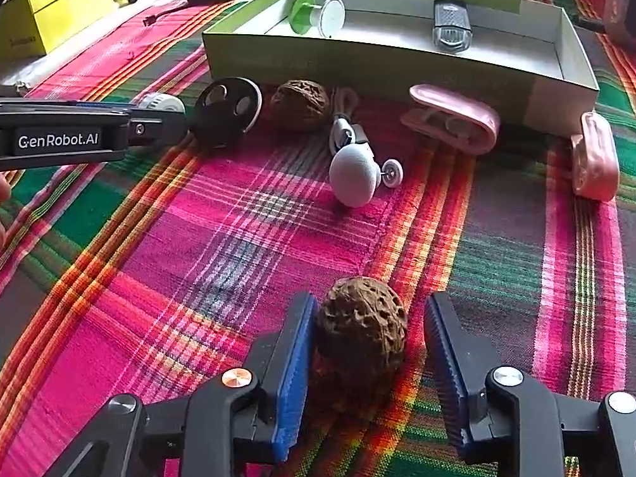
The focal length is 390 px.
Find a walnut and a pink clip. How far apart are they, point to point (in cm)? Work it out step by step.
Walnut: pixel (361, 319), depth: about 10.3 cm
Pink clip: pixel (462, 122), depth: about 18.2 cm
Difference across the image: about 8.6 cm
Depth difference = 18.2 - 10.3 = 7.9 cm
Straight-line distance = sqrt(difference across the image^2 + depth difference^2) = sqrt(8.6^2 + 7.9^2) = 11.7 cm
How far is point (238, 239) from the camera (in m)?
0.155
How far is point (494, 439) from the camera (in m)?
0.063
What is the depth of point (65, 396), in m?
0.101
